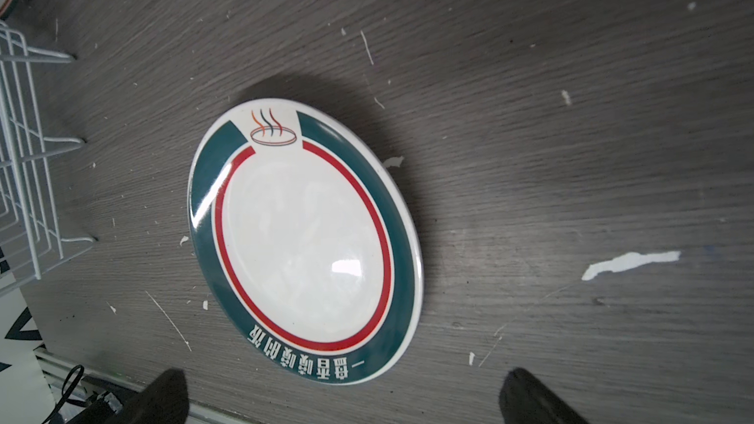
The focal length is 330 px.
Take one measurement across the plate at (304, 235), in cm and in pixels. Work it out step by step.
Physical size ≈ 17.5 cm
Edges: (228, 111), (383, 372)
Size in pixels = sqrt((383 - 228)^2 + (372 - 111)^2) = 304 px
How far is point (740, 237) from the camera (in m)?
0.12
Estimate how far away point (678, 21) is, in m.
0.11
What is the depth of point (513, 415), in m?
0.09
